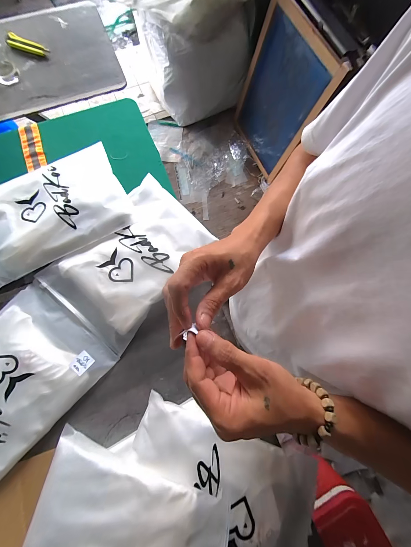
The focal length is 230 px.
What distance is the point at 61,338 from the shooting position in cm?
51.5

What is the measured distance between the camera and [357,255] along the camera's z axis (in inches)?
8.56

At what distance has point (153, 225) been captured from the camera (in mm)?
554

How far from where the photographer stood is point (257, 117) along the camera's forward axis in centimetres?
142.8

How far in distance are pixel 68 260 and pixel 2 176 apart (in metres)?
0.33

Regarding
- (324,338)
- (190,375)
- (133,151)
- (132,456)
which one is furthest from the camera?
(133,151)

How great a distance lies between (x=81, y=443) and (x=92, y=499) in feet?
0.30

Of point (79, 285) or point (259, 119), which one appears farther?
point (259, 119)

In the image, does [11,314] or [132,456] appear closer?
[132,456]

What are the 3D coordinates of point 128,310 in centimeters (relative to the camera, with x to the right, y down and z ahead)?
(-17.0, 7.8, 51.9)

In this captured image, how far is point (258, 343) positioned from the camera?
0.39 m

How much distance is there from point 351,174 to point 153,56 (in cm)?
157.4

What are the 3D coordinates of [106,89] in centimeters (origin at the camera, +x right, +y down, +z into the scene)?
(-30.1, -56.3, 67.4)

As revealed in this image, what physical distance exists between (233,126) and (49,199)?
142.2 centimetres

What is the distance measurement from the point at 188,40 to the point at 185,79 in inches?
6.56

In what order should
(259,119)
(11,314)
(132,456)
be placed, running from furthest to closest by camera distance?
(259,119), (11,314), (132,456)

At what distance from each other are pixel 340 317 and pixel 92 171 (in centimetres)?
61.8

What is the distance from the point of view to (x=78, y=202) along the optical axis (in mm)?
547

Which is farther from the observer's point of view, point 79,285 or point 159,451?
point 79,285

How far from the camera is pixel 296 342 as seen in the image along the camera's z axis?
317 mm

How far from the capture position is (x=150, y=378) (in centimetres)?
53.1

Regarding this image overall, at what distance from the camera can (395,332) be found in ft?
0.64

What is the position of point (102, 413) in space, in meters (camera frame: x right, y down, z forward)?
(-0.217, 0.293, 0.513)
